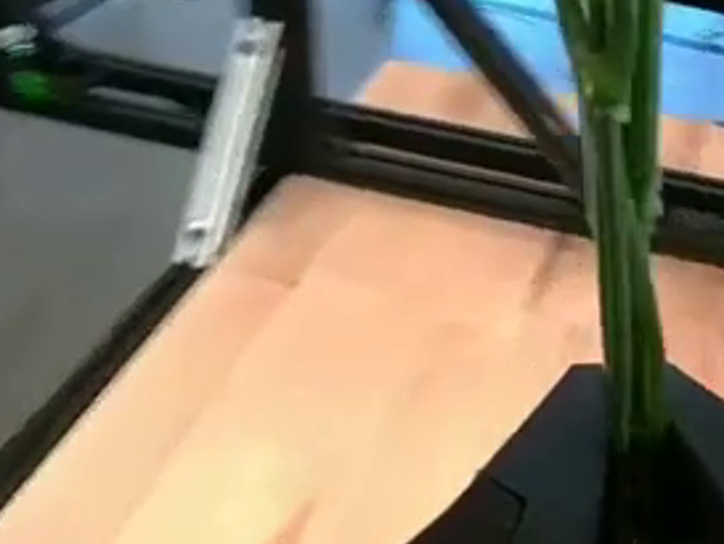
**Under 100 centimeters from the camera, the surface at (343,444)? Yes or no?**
Yes.

